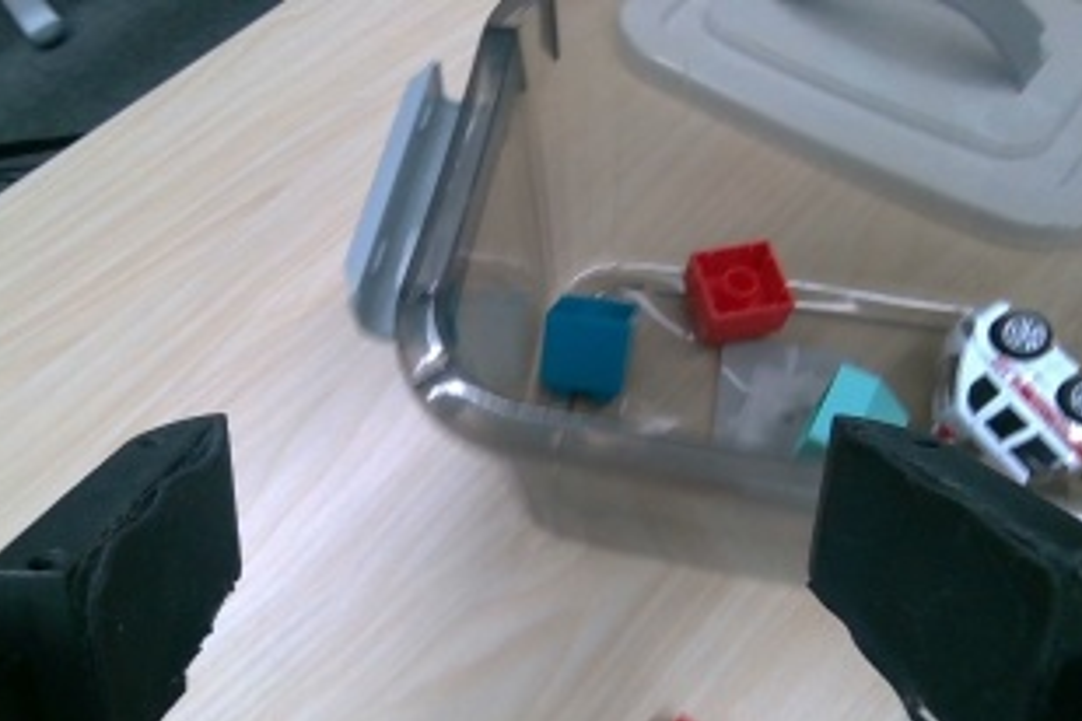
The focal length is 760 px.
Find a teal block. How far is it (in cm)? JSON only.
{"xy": [590, 351], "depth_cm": 29.4}
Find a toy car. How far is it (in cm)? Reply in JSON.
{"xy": [1034, 390], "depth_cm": 24.4}
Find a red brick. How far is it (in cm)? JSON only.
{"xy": [740, 292], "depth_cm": 30.4}
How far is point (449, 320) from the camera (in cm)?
18.5
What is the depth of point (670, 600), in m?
0.271
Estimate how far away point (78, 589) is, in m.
0.063
